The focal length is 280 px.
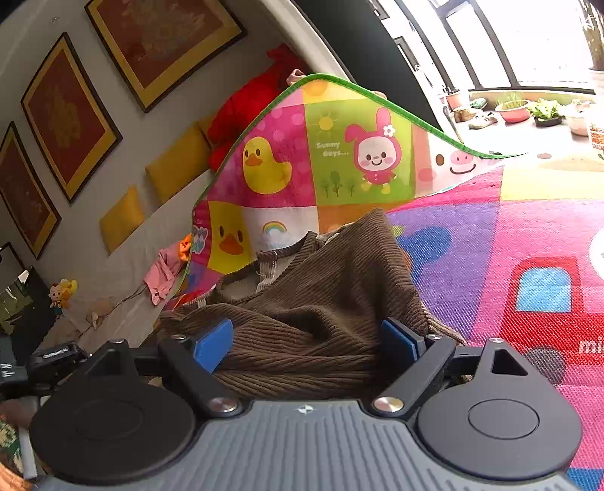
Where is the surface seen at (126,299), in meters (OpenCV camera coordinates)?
(-1.031, 0.251, 1.374)

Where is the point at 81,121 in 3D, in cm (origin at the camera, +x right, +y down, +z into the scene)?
(-139.0, -83.4, 117.5)

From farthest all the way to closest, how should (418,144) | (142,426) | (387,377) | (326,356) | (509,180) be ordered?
(418,144) → (509,180) → (326,356) → (387,377) → (142,426)

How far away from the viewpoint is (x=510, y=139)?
56.07 inches

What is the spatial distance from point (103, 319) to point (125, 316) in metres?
0.390

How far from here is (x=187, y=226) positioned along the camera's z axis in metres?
1.226

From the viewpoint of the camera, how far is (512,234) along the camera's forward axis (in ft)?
0.540

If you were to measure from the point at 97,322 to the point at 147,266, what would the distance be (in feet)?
1.604

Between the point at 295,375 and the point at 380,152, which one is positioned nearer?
the point at 295,375

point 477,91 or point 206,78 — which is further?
point 477,91

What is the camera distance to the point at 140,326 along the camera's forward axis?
0.832m

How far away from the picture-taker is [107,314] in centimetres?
131.9

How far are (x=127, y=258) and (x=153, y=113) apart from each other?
0.817m

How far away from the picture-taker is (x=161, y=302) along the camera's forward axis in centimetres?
85.4

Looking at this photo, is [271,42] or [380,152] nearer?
[380,152]

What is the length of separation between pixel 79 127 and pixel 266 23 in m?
1.276

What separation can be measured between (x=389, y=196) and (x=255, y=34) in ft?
3.805

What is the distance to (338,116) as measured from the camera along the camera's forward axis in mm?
443

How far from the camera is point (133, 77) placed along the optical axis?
109.5 centimetres

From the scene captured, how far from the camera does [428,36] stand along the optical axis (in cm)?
229.4

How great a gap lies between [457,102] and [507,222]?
3124mm

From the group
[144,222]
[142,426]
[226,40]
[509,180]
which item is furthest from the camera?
[144,222]

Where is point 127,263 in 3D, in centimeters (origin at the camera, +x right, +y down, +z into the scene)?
(-101.8, 4.2, 137.9)
